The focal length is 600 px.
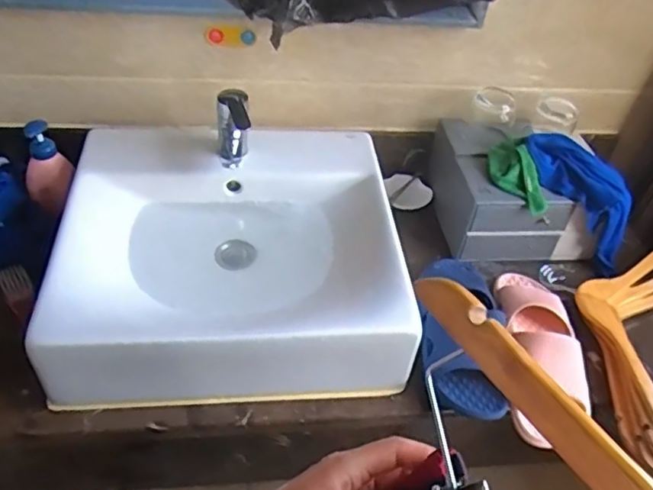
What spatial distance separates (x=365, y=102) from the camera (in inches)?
41.21

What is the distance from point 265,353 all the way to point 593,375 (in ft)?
1.59

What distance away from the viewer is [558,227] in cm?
97.0

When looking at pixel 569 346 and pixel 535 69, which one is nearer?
pixel 569 346

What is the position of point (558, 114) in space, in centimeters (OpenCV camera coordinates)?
(39.5, -22.3, 101.9)

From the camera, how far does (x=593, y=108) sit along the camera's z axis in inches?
42.81

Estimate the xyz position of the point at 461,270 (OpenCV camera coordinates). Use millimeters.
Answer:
(215, 41, 951)

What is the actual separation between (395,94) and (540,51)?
0.854 feet

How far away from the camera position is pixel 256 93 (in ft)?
3.27

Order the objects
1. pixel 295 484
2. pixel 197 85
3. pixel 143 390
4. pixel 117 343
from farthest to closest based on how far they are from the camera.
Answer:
pixel 197 85 > pixel 143 390 > pixel 117 343 > pixel 295 484

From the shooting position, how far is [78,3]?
801mm

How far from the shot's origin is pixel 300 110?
1036 millimetres

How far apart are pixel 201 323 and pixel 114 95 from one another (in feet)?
1.44

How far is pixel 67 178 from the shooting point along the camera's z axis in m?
0.91

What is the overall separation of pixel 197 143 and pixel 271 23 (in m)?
0.21

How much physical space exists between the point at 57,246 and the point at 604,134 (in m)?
0.96

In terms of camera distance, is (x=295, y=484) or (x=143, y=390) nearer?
(x=295, y=484)

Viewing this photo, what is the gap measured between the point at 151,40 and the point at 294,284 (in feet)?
1.38

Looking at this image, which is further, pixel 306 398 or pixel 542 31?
pixel 542 31

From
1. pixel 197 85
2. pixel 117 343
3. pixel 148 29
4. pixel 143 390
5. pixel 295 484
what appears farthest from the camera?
pixel 197 85

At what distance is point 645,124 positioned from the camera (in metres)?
1.16

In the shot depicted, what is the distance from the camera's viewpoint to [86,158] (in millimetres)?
885

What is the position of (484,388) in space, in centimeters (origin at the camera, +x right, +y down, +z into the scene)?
(20.5, 18.6, 77.5)
